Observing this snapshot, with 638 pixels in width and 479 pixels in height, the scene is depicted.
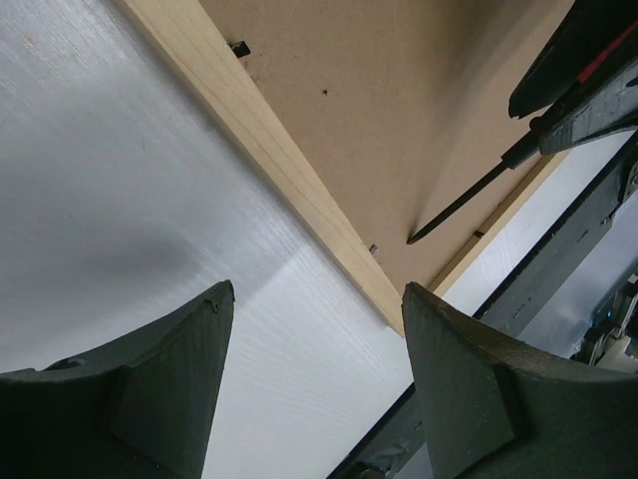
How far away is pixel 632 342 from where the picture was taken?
0.915 metres

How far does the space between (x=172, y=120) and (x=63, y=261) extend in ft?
0.193

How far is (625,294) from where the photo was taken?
2.526ft

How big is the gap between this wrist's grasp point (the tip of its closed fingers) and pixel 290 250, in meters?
0.041

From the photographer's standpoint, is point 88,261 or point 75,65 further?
point 88,261

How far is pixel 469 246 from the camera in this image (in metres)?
0.271

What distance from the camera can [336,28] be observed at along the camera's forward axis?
0.136 meters

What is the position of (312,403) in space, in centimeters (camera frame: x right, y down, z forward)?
(-0.1, 11.1, 27.0)

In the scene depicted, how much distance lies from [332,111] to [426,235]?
11.3 centimetres

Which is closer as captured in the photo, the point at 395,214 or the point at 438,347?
the point at 438,347

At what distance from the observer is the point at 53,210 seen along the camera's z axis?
0.120 meters

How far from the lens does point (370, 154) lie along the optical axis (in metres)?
0.175

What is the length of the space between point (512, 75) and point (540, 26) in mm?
27

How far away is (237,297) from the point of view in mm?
182

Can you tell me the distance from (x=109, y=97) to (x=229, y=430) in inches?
7.51

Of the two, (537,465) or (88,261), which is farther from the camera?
(88,261)

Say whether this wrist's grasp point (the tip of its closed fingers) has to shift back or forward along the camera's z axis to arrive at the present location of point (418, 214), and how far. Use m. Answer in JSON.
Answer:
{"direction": "forward", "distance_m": 0.071}

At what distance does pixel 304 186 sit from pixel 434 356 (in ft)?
0.270

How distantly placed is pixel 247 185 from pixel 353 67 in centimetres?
6.0

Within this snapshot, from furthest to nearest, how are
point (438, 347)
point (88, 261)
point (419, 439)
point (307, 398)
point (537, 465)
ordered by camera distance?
point (419, 439)
point (307, 398)
point (88, 261)
point (438, 347)
point (537, 465)

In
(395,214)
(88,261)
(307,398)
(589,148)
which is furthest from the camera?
(589,148)

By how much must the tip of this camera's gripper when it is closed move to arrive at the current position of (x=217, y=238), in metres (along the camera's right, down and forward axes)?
(-0.038, -0.019, 0.011)

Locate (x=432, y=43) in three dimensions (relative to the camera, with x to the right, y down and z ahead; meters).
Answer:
(0.050, -0.084, 0.165)

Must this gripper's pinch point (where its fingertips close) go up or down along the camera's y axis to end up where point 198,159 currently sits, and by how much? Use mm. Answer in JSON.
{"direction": "up", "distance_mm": 47}

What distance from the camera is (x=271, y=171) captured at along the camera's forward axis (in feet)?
0.480

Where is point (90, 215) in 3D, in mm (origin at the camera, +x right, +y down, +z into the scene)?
(-73, -9, 128)

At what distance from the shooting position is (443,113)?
0.625 ft
